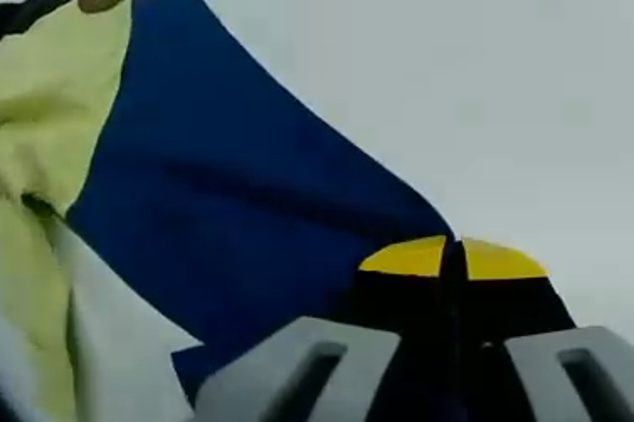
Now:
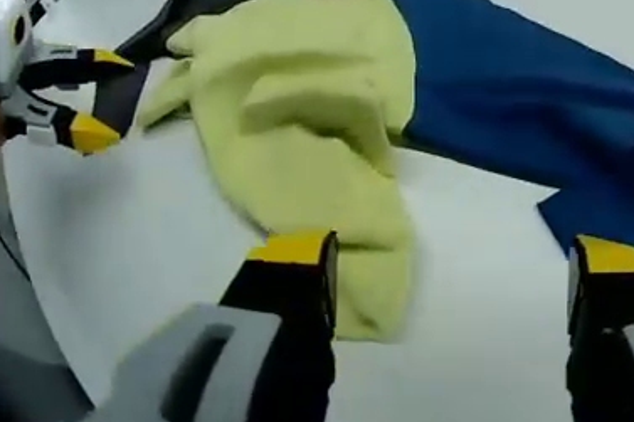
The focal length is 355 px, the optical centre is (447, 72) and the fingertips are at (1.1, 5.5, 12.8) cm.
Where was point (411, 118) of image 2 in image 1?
[76, 200]
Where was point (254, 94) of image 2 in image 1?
out of view
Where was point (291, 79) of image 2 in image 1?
[11, 133]
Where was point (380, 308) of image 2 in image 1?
out of view
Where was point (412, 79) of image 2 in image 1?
[95, 144]
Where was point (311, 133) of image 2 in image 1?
[11, 205]
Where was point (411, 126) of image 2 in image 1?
[73, 212]
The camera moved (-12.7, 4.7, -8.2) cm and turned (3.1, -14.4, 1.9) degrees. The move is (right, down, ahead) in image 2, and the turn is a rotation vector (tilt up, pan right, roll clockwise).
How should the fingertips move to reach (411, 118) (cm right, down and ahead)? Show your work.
Same point in image 1: (76, 200)
Lens distortion: too large to triangulate
Depth ≈ 20.9 cm
Right of the camera = (x − centre x) × depth / focal length = (411 − 447) × 20.9 / 355 = -2.1 cm
Down from the camera = (y − centre y) × depth / focal length = (118 − 72) × 20.9 / 355 = 2.7 cm
Offset = (right, down, depth) − fingertips = (-2.1, 2.7, 20.9) − (1.1, 5.5, 12.8) = (-3.2, -2.8, 8.1) cm
Between the fingers? no
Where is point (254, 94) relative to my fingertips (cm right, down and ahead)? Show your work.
Same point in image 1: out of view, so can't triangulate
Depth ≈ 20.1 cm
Right of the camera ≈ -12.3 cm
Down from the camera ≈ 1.4 cm
Offset = (right, down, depth) − fingertips = (-12.3, 1.4, 20.1) − (1.1, 5.5, 12.8) = (-13.4, -4.1, 7.3) cm
Between the fingers? no
